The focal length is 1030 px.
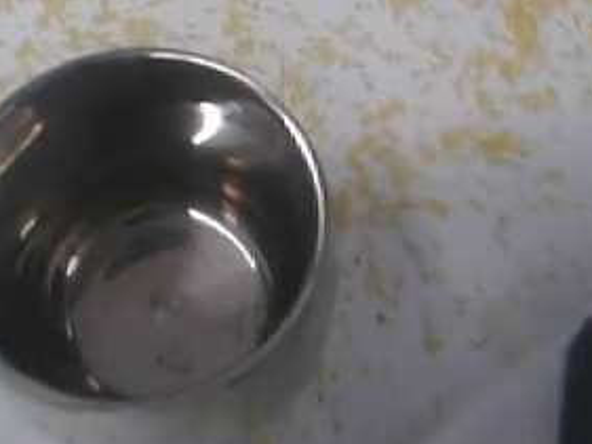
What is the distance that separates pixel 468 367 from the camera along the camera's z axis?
0.818 ft

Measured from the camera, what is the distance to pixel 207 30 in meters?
0.279

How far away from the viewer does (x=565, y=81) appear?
0.911 ft

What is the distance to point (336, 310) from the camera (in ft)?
0.833

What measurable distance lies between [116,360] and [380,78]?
10.0 centimetres

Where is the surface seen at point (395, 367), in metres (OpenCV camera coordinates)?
(0.023, 0.034, 0.250)

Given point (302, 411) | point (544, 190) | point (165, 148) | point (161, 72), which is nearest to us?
point (161, 72)

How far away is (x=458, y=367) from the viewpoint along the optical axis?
0.249 metres

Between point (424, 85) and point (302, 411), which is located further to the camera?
point (424, 85)

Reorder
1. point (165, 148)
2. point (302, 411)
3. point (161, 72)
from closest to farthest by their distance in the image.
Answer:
point (161, 72), point (165, 148), point (302, 411)

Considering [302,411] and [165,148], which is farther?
[302,411]

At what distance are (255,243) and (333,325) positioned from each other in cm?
2.7

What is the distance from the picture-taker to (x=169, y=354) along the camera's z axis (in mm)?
248

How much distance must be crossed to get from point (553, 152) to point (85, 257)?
12.2 centimetres

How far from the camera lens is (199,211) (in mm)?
259

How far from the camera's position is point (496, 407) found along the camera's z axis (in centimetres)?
24.3

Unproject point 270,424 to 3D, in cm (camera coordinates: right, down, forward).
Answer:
(-0.6, 4.6, 24.4)

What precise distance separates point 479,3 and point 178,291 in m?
0.116

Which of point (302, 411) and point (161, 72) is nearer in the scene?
point (161, 72)

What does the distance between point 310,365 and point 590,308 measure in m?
0.068

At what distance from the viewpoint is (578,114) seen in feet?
0.900

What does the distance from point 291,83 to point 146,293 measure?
0.224 feet

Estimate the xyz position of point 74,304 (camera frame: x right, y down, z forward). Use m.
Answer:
(-0.053, 0.020, 0.251)
